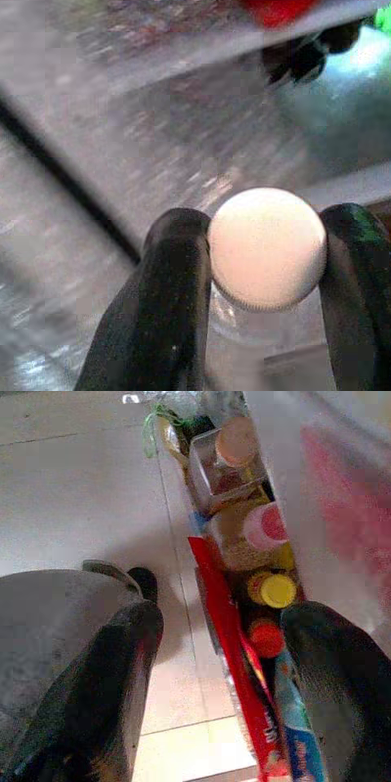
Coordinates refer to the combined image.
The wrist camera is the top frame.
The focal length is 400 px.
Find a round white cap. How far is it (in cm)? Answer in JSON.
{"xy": [267, 251], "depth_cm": 9.3}
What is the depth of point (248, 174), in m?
0.245
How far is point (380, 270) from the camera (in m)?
0.071
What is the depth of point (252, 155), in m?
0.247
